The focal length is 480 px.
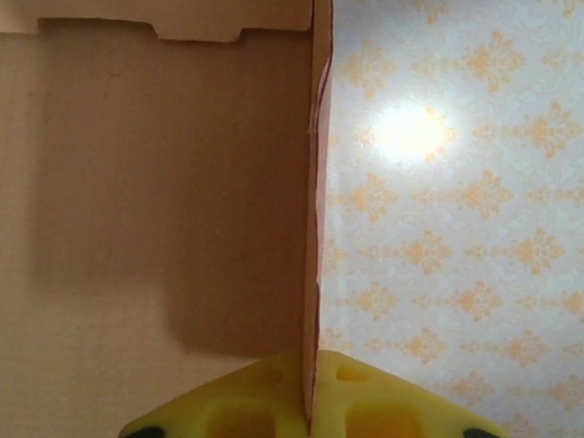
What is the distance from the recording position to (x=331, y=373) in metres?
0.082

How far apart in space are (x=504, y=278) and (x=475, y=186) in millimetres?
124

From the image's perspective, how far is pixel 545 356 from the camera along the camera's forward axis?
592mm

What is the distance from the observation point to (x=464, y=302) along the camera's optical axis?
0.579 metres

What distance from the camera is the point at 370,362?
64.9 centimetres

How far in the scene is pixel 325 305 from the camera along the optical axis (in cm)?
61.9

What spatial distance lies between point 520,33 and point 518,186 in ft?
0.515

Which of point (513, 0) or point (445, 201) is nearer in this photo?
point (513, 0)

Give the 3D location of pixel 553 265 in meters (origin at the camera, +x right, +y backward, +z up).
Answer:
(0.297, -0.533, -0.052)

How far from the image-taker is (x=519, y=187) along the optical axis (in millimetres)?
500

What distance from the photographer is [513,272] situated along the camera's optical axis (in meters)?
0.548

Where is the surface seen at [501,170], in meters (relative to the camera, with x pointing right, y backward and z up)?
(0.221, -0.496, 0.051)

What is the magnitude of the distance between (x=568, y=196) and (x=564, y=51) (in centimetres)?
15.2

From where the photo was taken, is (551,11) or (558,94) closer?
(551,11)

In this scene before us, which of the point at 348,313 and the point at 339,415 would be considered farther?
the point at 348,313

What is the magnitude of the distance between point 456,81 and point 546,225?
0.191 m

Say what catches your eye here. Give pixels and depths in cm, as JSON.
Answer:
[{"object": "patterned wall", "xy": [504, 211], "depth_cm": 51.5}]

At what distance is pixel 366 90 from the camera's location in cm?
48.4
